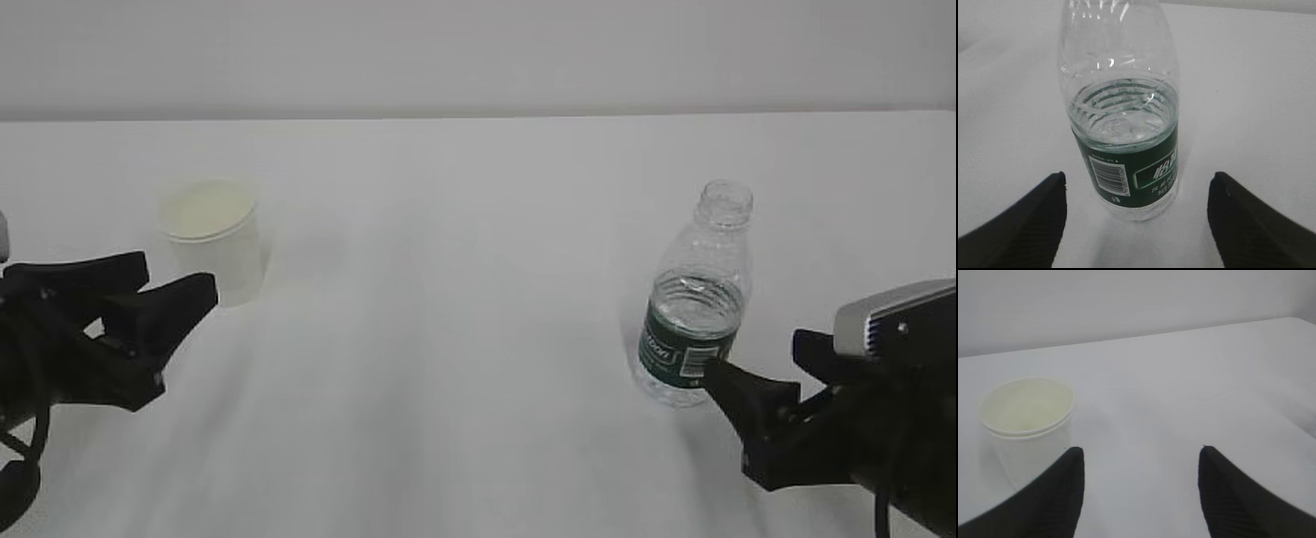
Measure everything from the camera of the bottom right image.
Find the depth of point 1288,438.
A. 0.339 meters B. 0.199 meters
A. 0.339 meters
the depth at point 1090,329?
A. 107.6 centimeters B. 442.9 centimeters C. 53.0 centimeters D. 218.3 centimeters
C. 53.0 centimeters
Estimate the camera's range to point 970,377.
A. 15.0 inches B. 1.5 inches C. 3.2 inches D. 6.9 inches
A. 15.0 inches
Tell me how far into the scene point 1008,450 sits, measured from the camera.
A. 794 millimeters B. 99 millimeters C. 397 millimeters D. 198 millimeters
D. 198 millimeters
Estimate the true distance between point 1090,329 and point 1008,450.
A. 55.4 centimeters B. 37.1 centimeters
B. 37.1 centimeters
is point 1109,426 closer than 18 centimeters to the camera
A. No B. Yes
A. No
